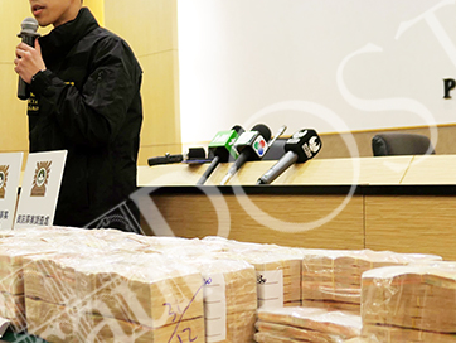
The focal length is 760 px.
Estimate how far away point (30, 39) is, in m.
2.189
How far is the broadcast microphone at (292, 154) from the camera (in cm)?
261.7
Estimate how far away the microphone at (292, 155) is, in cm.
261.7
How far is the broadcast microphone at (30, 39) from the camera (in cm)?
222.0
